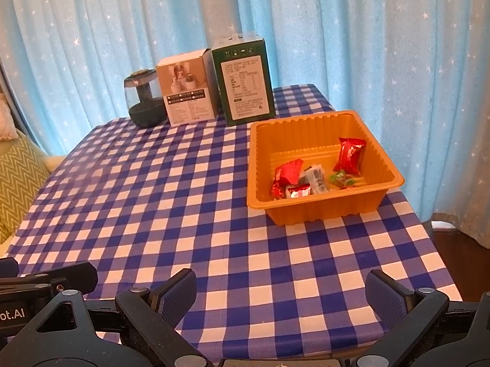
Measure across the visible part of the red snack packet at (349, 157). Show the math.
Actual size ≈ 6.1 cm
Edges: (346, 173), (353, 138)
Size in pixels = √((353 − 346)² + (173 − 138)²) = 36 px
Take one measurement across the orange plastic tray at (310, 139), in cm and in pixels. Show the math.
Actual size ≈ 21.4 cm
Edges: (247, 176), (389, 158)
Size in pixels = √((389 − 247)² + (176 − 158)²) = 143 px
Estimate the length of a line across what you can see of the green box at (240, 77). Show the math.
Actual size ≈ 12.4 cm
Edges: (217, 82), (269, 73)
Size in pixels = √((269 − 217)² + (82 − 73)²) = 53 px
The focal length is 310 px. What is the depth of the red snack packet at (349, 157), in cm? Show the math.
Depth = focal length × actual size ÷ size in pixels = 310 × 6.1 ÷ 36 = 52.5 cm
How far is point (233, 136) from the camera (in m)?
0.70
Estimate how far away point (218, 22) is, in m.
0.83
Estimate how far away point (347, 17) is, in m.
0.86
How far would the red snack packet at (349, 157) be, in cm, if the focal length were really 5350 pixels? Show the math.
Depth = focal length × actual size ÷ size in pixels = 5350 × 6.1 ÷ 36 = 906.5 cm
